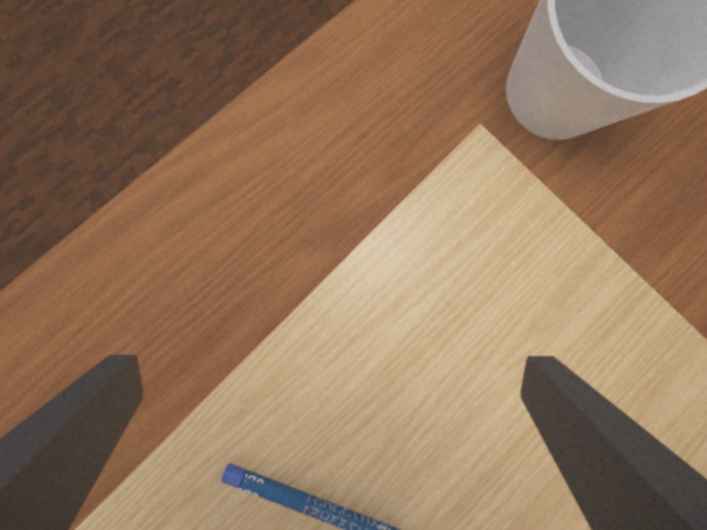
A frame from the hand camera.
- Please report the distance between the lens and point (172, 397).
(A) 9.3 in (B) 5.6 in (C) 15.6 in
- A
- How far into the scene is the pen located at (313, 506), counting from the camera?
(A) 8.9 in (B) 15.1 in (C) 43.7 in (D) 25.7 in
- A
- What is the distance between the camera and point (269, 208)?
(A) 9.7 in (B) 20.5 in (C) 14.1 in
- A
